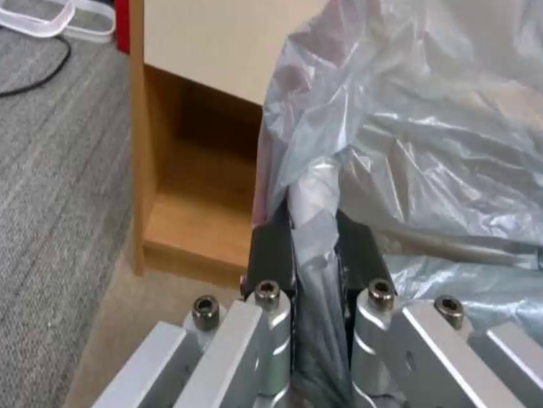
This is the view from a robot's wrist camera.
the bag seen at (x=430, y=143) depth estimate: 13.5 centimeters
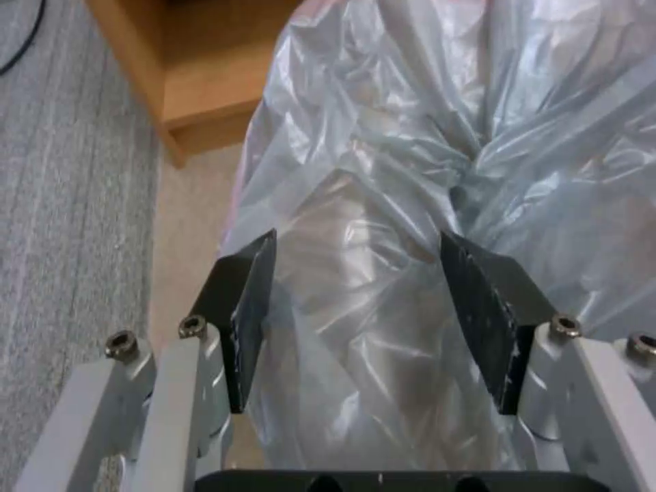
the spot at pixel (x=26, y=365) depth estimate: 40.1 centimeters
